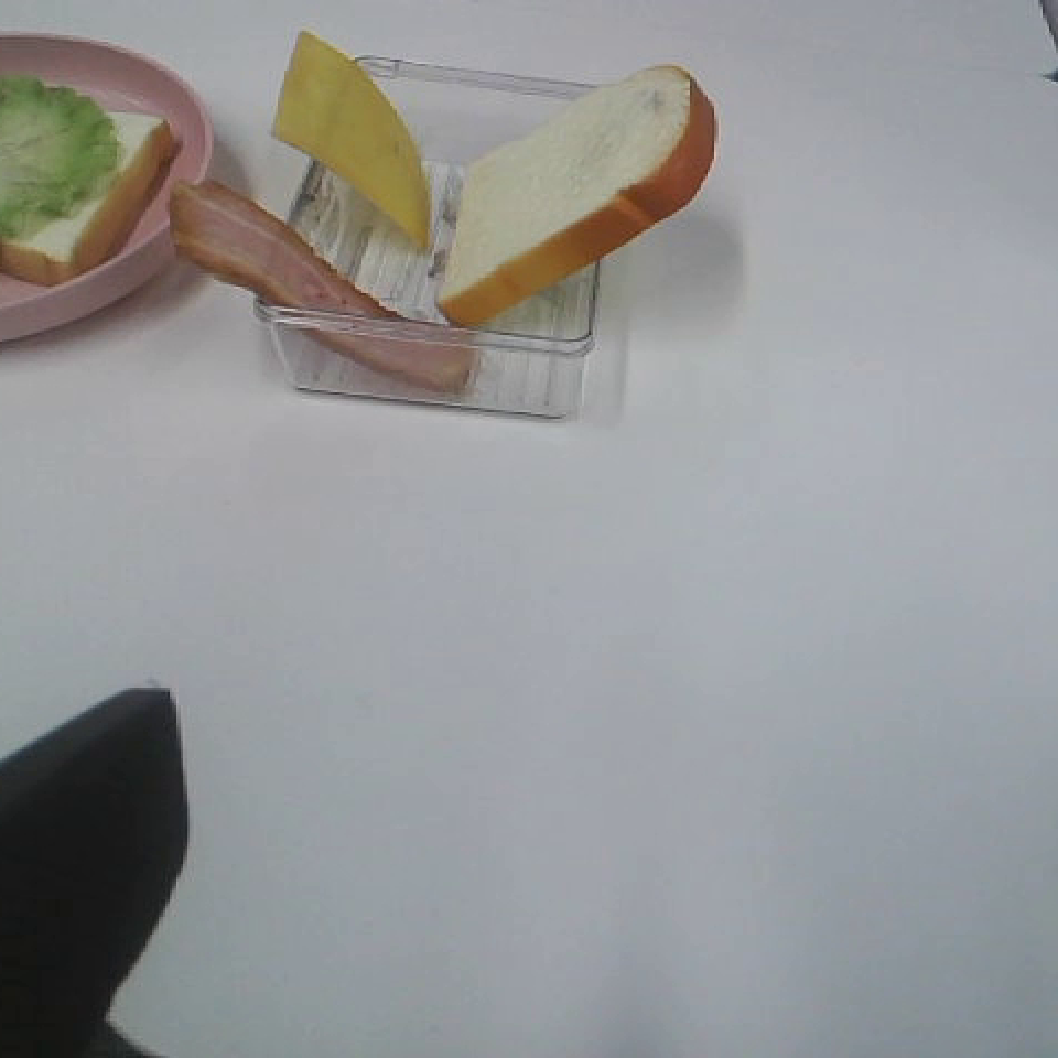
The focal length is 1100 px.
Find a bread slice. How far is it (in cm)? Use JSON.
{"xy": [624, 155], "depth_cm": 44.4}
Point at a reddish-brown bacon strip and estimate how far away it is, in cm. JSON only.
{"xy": [236, 241], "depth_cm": 41.5}
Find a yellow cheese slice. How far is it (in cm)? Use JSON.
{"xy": [336, 115], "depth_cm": 49.1}
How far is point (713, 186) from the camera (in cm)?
56.9
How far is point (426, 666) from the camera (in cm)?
38.2
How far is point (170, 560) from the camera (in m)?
0.40
